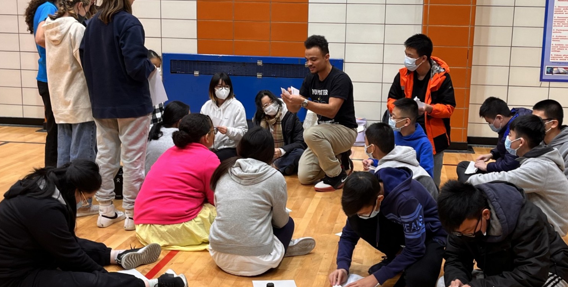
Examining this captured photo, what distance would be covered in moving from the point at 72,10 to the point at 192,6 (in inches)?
128

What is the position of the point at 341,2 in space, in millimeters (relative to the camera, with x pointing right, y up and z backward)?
(695, 1712, -7295)

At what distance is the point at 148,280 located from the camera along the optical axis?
3.19 metres

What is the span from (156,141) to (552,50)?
4.79m

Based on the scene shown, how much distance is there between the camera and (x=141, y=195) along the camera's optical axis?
3.93 metres

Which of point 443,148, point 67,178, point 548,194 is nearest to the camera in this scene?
point 67,178

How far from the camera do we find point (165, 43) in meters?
7.76

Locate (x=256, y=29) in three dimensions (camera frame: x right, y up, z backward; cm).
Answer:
(-34, 141, -750)

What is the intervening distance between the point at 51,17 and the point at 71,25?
27 cm

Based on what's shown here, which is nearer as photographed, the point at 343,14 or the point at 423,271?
the point at 423,271

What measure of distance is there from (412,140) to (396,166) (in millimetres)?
816

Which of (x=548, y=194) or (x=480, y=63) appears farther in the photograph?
(x=480, y=63)

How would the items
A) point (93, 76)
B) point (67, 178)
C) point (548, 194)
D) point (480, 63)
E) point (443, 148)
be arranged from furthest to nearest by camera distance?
point (480, 63)
point (443, 148)
point (93, 76)
point (548, 194)
point (67, 178)

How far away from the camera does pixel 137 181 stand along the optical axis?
434 centimetres

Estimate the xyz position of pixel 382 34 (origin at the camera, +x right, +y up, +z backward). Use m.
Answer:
(1.19, 1.31, -7.26)

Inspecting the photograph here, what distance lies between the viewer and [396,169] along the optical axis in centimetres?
322

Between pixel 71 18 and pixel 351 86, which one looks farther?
pixel 351 86

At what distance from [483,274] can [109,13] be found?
112 inches

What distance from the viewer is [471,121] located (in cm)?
722

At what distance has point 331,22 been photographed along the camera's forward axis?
735 cm

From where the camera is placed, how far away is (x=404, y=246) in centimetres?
329

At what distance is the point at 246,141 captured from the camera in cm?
345

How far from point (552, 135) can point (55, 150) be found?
3.96 meters
